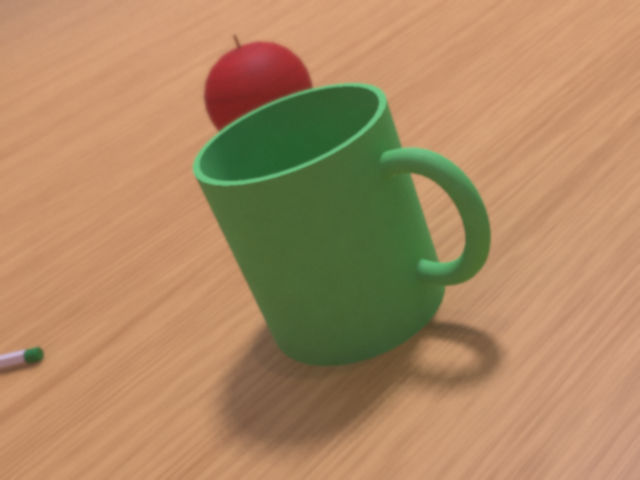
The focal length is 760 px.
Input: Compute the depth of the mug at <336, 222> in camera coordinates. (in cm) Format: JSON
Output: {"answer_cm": 28.9}
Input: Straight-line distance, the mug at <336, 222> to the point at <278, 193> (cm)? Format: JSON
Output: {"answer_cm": 2.5}
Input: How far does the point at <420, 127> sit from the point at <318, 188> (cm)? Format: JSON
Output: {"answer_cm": 23.7}
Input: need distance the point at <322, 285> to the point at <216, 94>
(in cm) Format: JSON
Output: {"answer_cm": 26.5}
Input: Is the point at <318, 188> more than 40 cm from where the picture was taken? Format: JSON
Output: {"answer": false}
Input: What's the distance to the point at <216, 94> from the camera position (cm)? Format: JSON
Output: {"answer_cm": 52.7}
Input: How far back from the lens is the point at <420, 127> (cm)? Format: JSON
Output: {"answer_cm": 50.1}
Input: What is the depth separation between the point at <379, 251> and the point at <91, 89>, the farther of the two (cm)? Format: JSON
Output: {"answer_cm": 63.2}
